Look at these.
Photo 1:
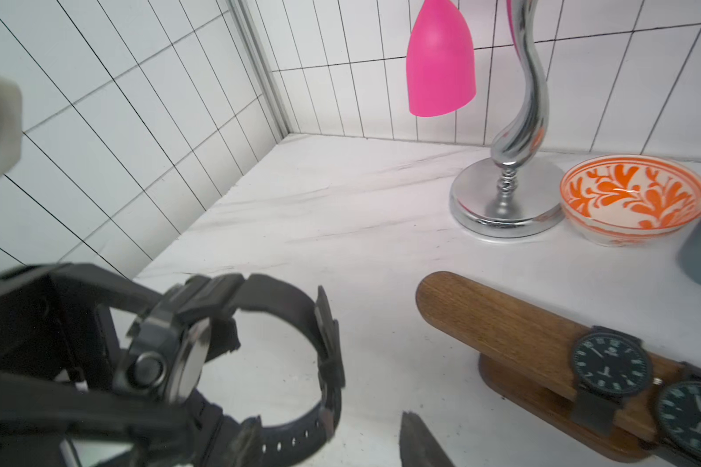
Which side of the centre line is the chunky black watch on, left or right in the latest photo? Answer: Right
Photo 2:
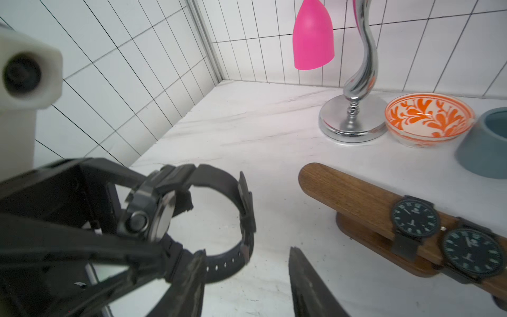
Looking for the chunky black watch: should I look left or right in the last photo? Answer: Right
